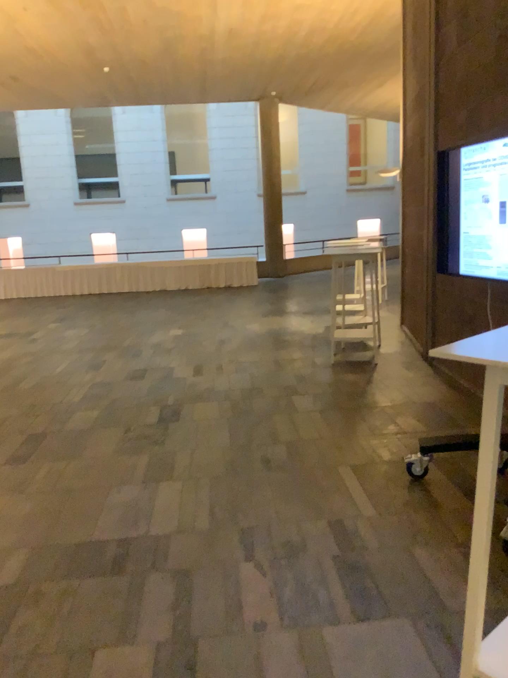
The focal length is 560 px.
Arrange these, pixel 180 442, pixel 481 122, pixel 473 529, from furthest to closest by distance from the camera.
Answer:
pixel 481 122, pixel 180 442, pixel 473 529

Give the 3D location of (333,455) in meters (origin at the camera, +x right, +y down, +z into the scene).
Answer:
(0.52, 0.80, 3.63)

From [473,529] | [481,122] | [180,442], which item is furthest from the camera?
[481,122]

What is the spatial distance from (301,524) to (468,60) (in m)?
3.57

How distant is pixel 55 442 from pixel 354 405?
2.33 m

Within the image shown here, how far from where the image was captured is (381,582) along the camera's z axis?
2.34 m

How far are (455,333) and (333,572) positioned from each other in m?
3.03

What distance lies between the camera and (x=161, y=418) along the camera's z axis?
14.7 ft

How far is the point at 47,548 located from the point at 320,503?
1408mm

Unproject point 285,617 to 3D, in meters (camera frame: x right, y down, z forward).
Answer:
(0.13, 1.11, 2.18)

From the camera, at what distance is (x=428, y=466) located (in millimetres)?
3297

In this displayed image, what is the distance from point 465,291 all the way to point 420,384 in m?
0.90

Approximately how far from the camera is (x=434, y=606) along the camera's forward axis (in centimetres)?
219

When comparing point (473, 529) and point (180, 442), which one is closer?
point (473, 529)

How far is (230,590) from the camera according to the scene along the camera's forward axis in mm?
2357

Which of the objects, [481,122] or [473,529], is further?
[481,122]

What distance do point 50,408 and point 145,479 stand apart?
1.79 metres

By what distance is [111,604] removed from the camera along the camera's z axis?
2.31 meters

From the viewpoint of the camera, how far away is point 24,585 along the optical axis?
2449mm

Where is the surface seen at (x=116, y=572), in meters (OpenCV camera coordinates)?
(-0.62, 1.09, 2.53)

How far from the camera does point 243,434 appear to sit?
13.4 feet

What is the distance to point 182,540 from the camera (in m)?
2.76
